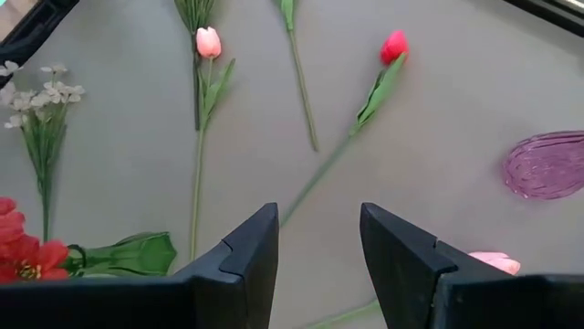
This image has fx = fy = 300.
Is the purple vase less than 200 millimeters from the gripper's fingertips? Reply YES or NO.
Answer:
NO
